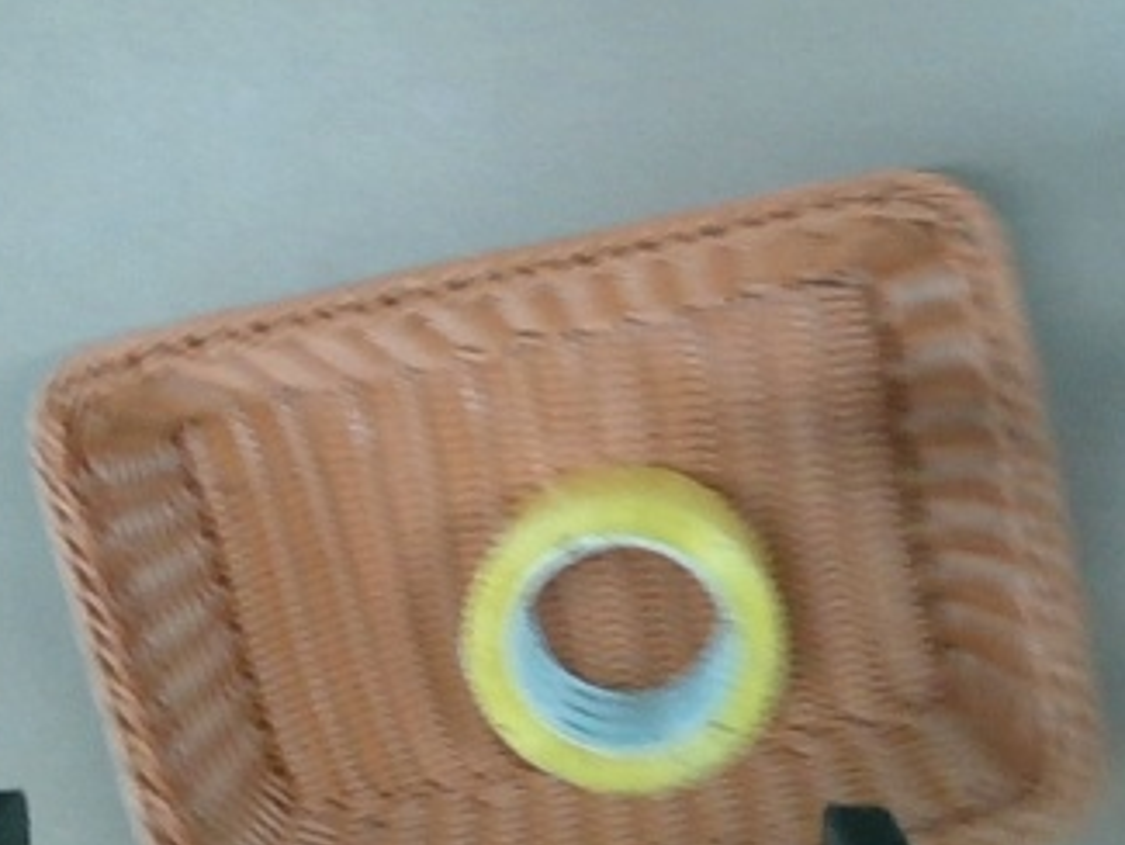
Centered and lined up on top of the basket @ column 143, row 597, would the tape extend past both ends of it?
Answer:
No
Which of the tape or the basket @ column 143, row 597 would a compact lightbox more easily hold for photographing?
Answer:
The tape
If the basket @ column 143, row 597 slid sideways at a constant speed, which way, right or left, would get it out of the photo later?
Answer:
Right
